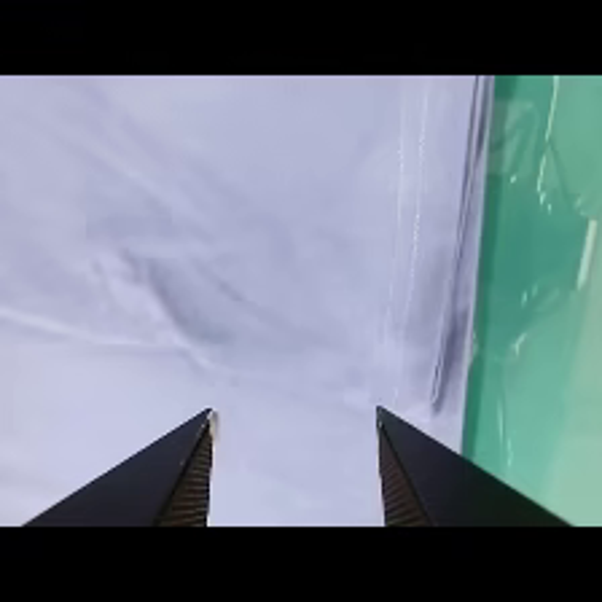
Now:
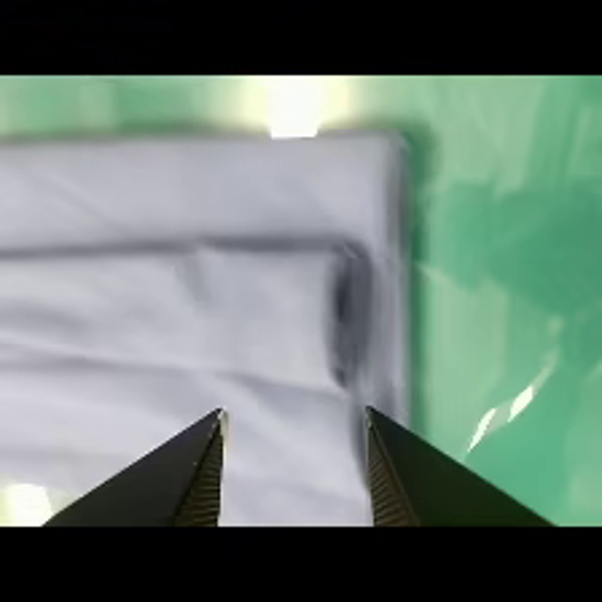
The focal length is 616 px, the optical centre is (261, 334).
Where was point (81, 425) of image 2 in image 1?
[77, 347]
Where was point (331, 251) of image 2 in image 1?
moved
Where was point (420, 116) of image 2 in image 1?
out of view
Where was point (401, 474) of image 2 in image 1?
on the gripper
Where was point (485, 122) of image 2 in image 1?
out of view
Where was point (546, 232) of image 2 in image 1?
out of view
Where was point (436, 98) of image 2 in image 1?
out of view
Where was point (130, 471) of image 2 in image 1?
on the gripper
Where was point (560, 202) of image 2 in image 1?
out of view
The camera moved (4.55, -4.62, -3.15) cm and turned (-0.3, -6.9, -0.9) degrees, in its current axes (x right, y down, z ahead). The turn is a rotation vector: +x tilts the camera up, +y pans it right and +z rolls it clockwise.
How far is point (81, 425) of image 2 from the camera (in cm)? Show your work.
Same point in image 1: (77, 347)
Lens distortion: small
With the camera's turn undone = (77, 347) rotated by (0.3, 6.9, 0.9) degrees = (155, 341)
Parallax in y = 341 − 425 = -84 px
Pixels from centre = 341 − 334 = 7 px
Depth = (focal length × move down − pixels from centre × move ahead) ÷ parallax = (616 × (-4.62) − 7 × (-3.15)) ÷ (-84) = (-2845.92 − (-22.05)) ÷ (-84) = -2823.87 ÷ (-84) = 33.6 cm
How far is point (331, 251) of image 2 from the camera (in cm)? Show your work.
Same point in image 1: it moved, so can't triangulate
Estimated depth ≈ 23.7 cm
